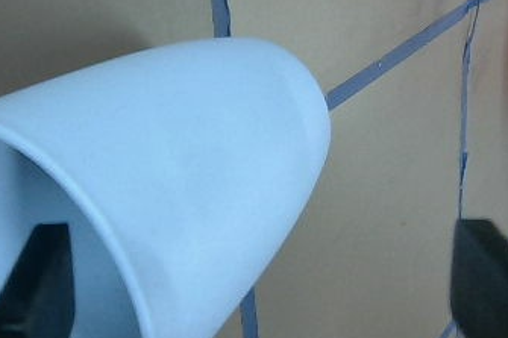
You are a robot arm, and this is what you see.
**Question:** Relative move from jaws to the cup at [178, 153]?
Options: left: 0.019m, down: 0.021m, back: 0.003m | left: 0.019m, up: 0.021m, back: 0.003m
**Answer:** left: 0.019m, up: 0.021m, back: 0.003m

